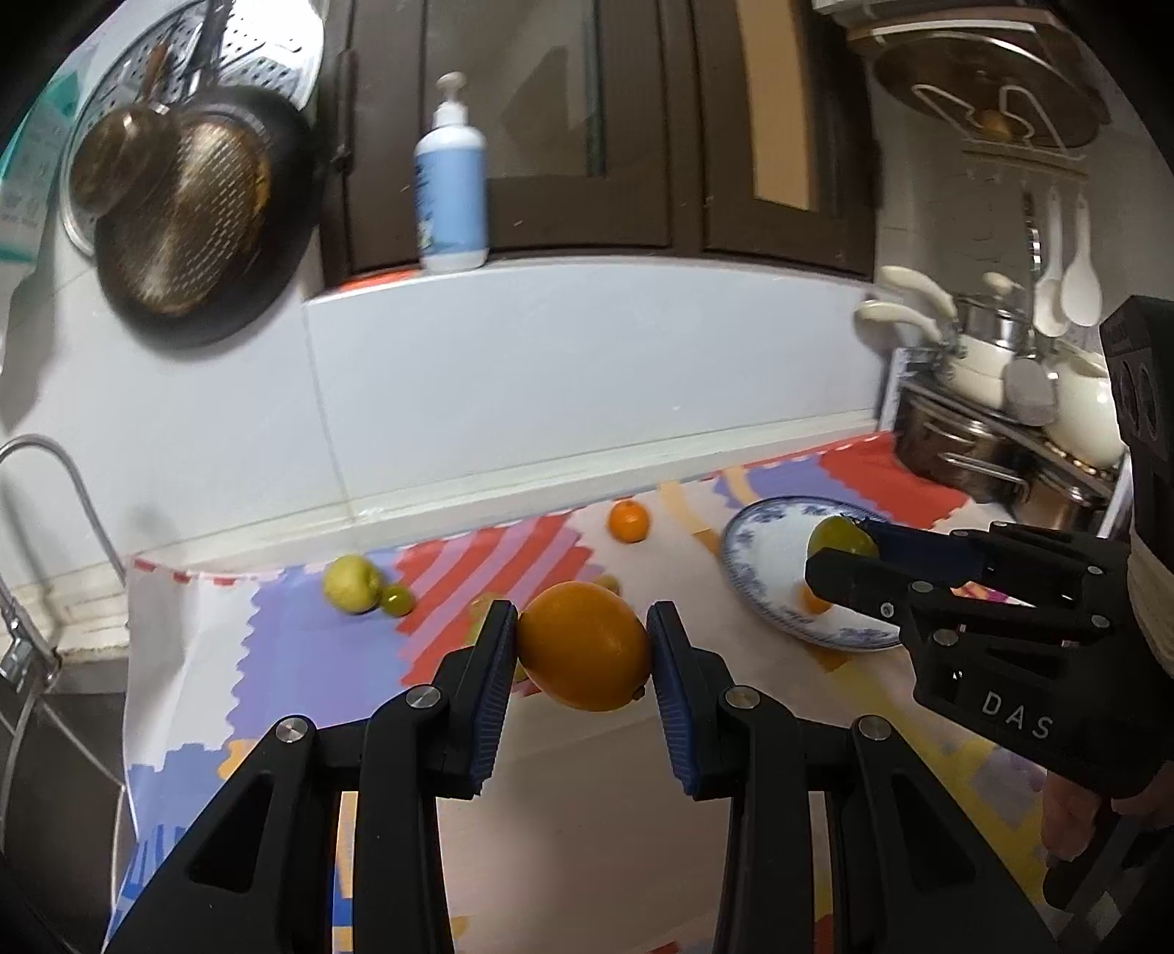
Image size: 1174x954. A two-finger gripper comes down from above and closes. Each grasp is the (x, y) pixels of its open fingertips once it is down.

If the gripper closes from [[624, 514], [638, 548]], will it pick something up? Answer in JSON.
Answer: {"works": true}

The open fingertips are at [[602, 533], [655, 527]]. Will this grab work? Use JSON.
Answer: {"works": true}

